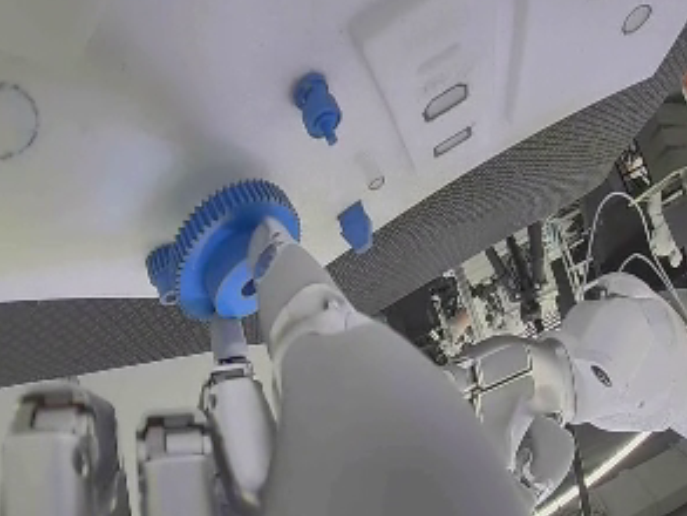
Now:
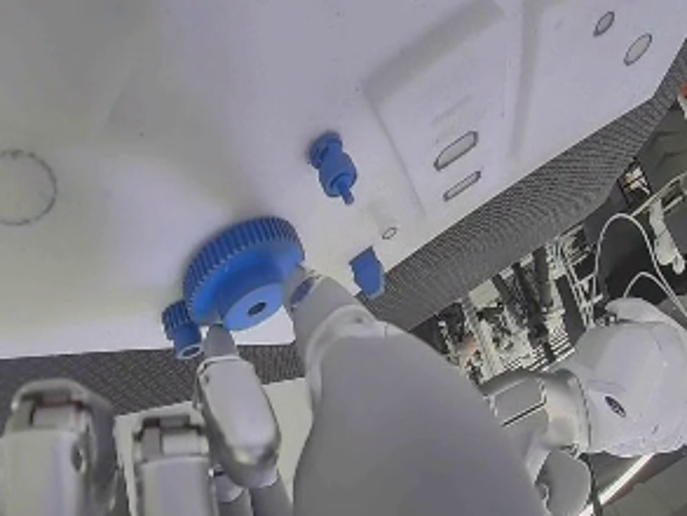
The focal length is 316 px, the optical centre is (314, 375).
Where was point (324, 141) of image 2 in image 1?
[308, 81]
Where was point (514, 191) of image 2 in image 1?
[508, 157]
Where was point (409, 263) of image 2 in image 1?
[399, 224]
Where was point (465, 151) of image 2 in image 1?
[455, 104]
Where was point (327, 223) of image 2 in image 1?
[312, 170]
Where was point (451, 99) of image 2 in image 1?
[439, 46]
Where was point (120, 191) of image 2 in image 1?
[102, 125]
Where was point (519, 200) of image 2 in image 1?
[513, 168]
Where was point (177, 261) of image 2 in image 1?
[160, 203]
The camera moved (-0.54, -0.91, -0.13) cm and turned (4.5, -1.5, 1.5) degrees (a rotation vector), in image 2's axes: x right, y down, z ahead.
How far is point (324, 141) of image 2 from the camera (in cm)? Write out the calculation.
Same point in image 1: (308, 81)
Lens distortion: too large to triangulate
Depth by eye ~ 10.5 cm
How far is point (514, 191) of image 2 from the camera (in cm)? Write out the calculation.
Same point in image 1: (508, 157)
Lens distortion: too large to triangulate
Depth by eye ~ 22.5 cm
